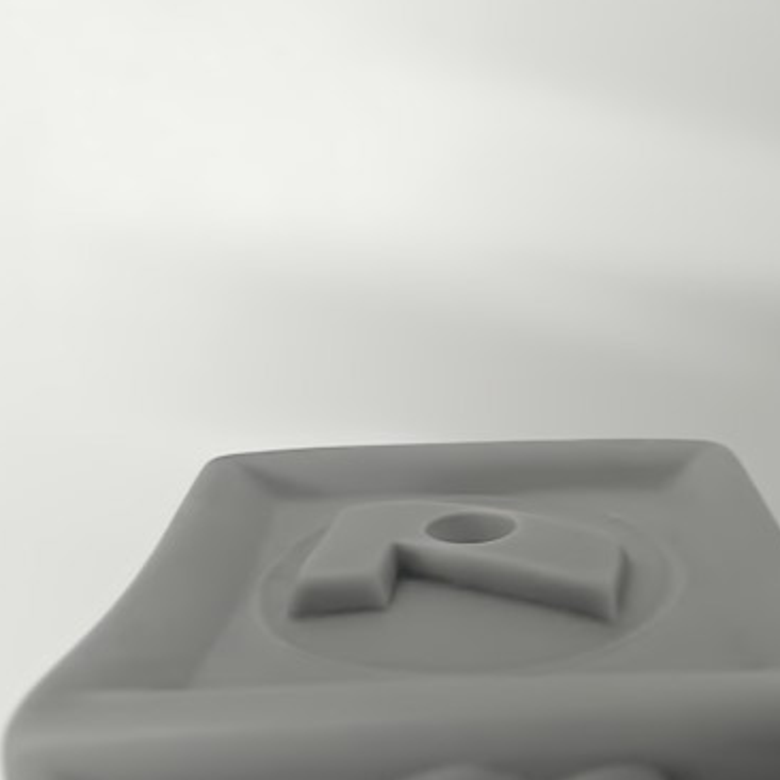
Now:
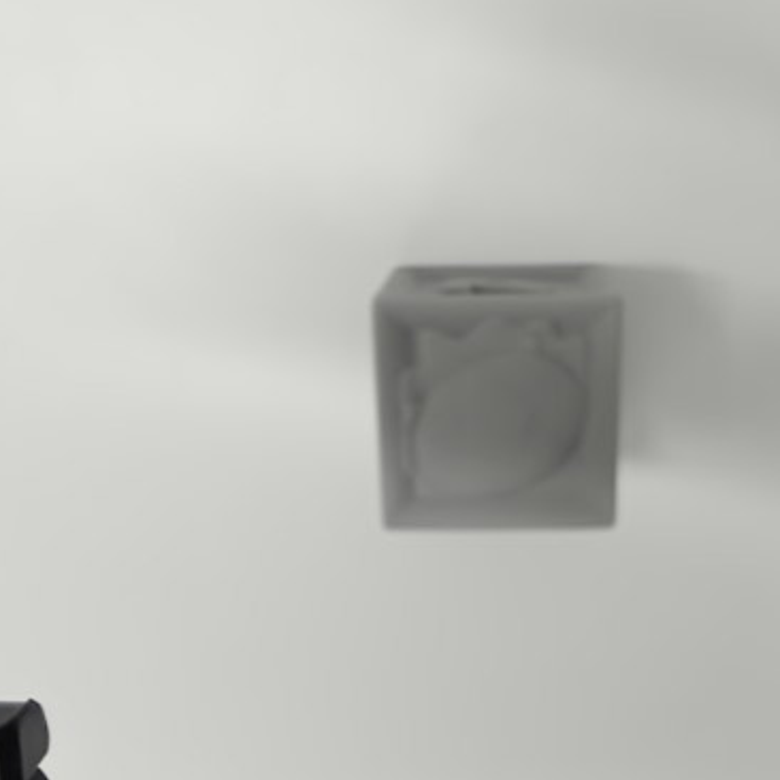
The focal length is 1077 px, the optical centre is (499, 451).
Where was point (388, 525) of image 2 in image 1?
out of view
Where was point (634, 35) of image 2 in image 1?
out of view
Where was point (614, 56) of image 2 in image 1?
out of view
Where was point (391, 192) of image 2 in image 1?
out of view
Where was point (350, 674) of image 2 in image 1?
out of view
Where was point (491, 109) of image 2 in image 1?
out of view
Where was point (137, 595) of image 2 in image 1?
out of view
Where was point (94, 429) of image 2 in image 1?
out of view
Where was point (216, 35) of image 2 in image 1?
out of view
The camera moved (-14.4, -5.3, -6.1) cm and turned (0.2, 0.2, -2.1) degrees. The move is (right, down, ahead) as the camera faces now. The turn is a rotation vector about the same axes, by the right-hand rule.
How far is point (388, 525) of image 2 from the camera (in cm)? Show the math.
Same point in image 1: out of view, so can't triangulate
Estimated depth ≈ 24.5 cm
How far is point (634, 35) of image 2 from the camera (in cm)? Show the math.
Same point in image 1: out of view, so can't triangulate
Estimated depth ≈ 26.3 cm
